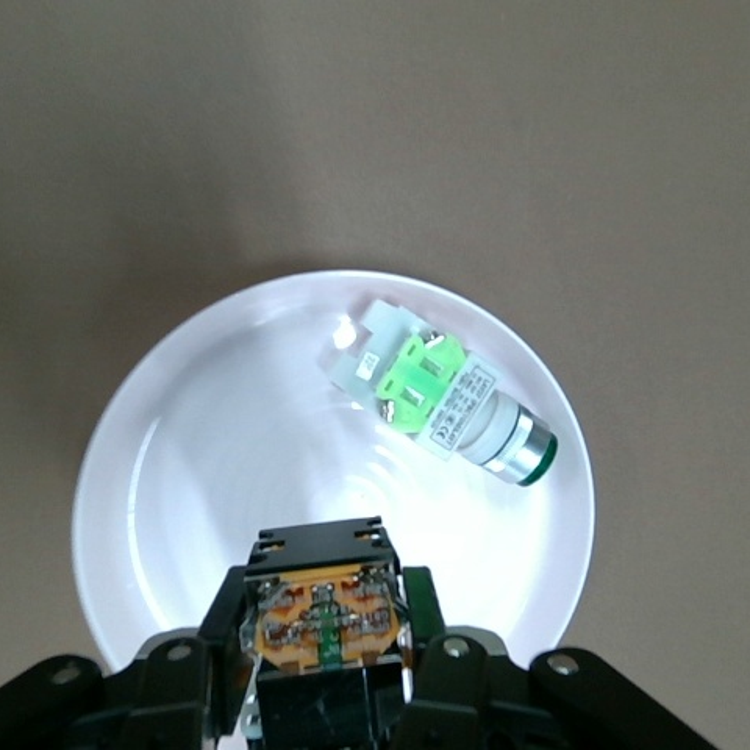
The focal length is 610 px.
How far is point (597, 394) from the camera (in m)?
0.244
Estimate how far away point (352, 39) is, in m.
0.214
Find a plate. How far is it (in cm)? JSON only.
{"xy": [228, 438], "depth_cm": 22.0}
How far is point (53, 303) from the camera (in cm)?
20.9
